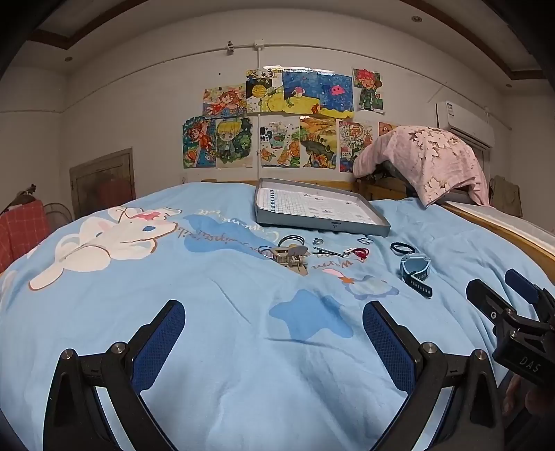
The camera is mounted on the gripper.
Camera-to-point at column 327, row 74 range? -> Approx. 44.0 in.
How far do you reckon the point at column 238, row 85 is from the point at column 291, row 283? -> Approx. 57.0 in.
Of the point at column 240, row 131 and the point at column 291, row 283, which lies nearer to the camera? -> The point at column 291, row 283.
